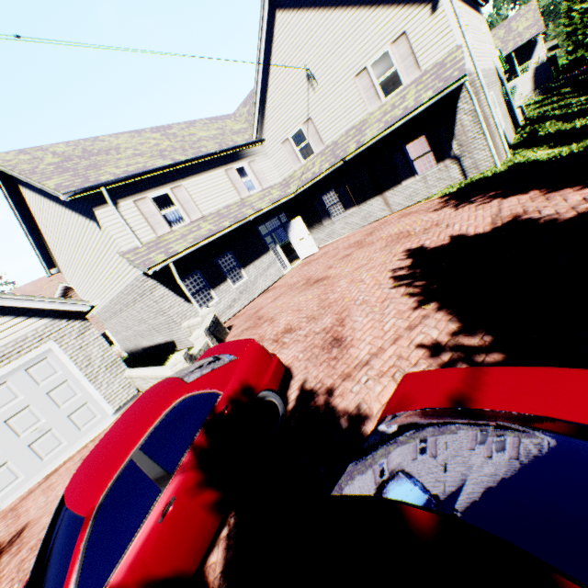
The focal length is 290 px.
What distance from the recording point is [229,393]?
3.99 metres

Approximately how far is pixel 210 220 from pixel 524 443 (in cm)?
1340

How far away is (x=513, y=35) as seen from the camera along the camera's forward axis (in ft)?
135

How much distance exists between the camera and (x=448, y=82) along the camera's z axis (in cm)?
1012

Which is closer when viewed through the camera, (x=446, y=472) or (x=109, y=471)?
(x=446, y=472)

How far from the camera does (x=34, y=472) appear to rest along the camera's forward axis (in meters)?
8.31

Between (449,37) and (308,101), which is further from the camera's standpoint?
(308,101)

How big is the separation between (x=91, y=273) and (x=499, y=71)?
24.3m

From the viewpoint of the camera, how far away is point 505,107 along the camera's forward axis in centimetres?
1480

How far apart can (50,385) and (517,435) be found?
11478mm

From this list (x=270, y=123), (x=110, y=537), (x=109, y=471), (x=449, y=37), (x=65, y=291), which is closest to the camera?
(x=110, y=537)

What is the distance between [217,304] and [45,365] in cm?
610

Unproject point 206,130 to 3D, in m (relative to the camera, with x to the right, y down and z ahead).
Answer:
(-5.35, -9.95, 17.94)

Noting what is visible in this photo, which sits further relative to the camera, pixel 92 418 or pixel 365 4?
pixel 365 4

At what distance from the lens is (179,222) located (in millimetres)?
13078

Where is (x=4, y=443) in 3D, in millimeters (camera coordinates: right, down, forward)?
(-7926, 4082, 8039)

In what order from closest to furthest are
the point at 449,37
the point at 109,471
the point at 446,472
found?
the point at 446,472
the point at 109,471
the point at 449,37

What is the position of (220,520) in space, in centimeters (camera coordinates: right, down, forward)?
(-88, 273, 354)

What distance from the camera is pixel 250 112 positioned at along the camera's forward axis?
19.6 meters

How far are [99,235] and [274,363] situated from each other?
34.8ft

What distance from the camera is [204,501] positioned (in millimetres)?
3381

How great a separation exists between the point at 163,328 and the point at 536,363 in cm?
1296

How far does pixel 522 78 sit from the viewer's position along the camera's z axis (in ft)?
136
